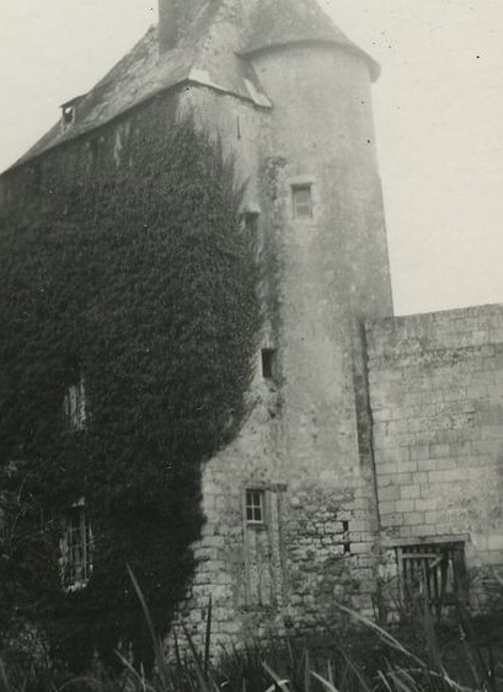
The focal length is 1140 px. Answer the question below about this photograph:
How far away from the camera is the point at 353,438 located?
2128 cm

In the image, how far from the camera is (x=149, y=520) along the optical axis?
20126 mm

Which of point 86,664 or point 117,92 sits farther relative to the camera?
point 117,92

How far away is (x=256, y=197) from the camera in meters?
22.1

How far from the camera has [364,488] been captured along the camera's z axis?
2098 cm

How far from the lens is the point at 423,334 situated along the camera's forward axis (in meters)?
21.2

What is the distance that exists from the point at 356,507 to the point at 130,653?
4.77 metres

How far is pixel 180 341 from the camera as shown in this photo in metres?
20.3

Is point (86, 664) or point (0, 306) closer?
point (86, 664)

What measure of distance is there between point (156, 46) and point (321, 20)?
3.66m

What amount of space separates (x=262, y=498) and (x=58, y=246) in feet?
22.2

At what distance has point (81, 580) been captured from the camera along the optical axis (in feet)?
69.2

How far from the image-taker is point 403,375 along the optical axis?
2123 centimetres

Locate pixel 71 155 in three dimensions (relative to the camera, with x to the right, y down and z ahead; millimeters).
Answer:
(-3730, -3960, 23698)

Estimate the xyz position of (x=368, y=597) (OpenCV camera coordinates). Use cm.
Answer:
(206, 445, 2025)

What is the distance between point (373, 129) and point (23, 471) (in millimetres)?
9908

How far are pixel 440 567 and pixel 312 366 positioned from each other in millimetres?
4407

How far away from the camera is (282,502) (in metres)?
20.9

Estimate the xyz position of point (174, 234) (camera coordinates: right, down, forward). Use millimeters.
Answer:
(-1415, -2044, 20874)

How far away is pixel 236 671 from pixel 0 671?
169 cm
